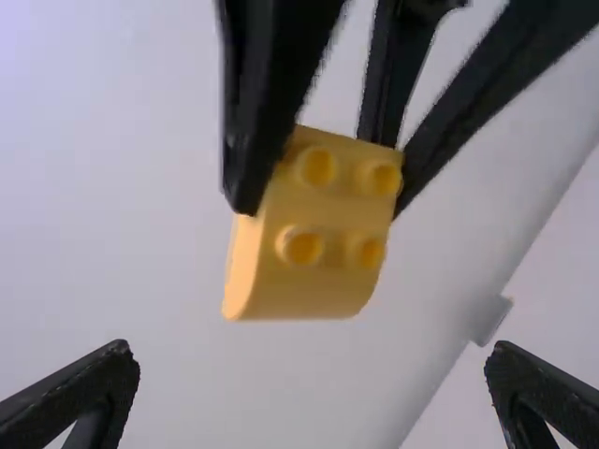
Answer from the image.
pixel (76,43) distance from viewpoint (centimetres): 39.6
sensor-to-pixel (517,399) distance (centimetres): 8.1
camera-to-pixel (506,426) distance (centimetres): 8.6
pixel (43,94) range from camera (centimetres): 40.0
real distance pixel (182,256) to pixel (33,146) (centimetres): 20.4
